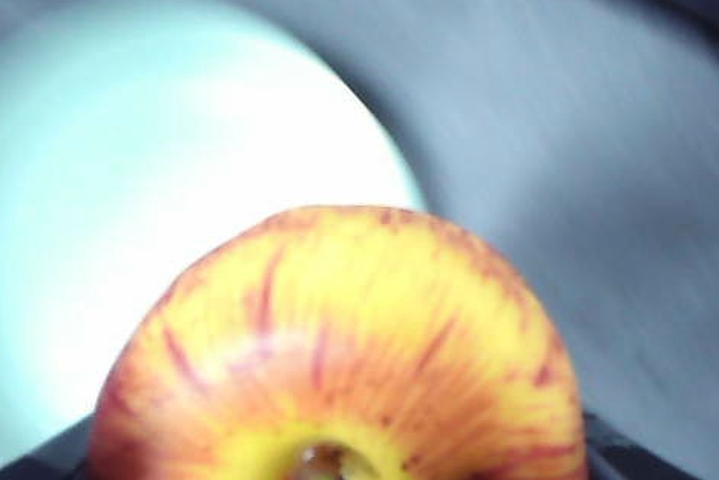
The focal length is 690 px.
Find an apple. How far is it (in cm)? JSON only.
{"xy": [345, 394], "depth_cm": 9.1}
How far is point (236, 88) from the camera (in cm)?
27.9
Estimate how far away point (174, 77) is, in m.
0.285
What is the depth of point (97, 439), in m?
0.103
